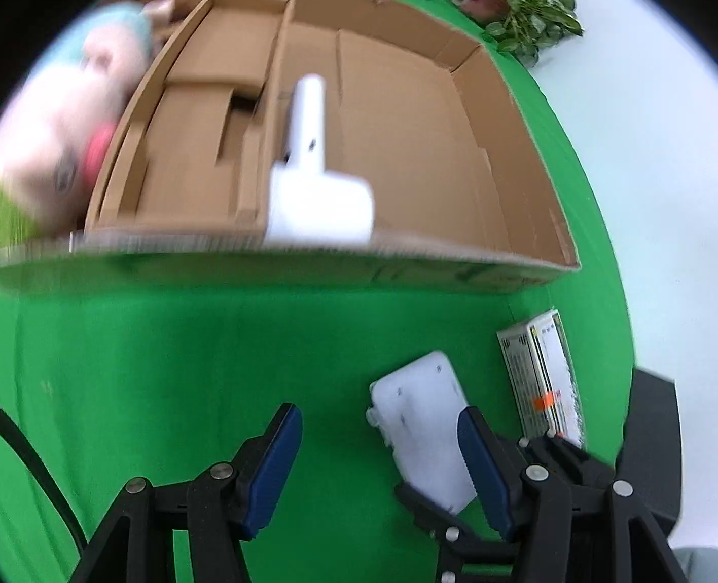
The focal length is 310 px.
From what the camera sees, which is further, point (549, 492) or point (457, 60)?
point (457, 60)

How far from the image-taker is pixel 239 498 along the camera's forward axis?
6.1cm

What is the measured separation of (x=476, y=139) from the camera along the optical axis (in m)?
0.304

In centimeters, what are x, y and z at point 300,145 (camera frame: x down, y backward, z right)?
(-9.0, -17.4, -3.6)

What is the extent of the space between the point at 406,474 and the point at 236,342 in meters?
0.128

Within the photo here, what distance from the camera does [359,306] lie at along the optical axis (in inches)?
8.07

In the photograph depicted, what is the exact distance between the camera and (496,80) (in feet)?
0.906

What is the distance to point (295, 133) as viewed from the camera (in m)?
0.179

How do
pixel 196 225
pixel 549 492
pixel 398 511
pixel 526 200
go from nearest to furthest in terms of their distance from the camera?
pixel 549 492 → pixel 196 225 → pixel 398 511 → pixel 526 200

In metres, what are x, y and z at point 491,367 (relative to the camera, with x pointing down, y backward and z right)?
(0.060, -0.230, 0.106)

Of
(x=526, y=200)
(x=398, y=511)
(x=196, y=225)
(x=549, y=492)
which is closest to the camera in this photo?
(x=549, y=492)

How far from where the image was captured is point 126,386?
0.460ft

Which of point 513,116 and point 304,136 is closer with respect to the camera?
point 304,136

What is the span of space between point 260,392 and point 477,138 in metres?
0.327

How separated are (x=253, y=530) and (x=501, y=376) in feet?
0.743

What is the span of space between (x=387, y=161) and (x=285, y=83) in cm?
11.9

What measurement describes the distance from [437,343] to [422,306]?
29mm

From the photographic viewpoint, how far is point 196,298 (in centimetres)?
17.0

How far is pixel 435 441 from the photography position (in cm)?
17.5

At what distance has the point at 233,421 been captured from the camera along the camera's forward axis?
15.8cm

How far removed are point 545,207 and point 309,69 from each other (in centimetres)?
25.3

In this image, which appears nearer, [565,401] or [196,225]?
[196,225]

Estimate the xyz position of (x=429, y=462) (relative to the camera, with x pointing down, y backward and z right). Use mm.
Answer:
(105, -169, 43)
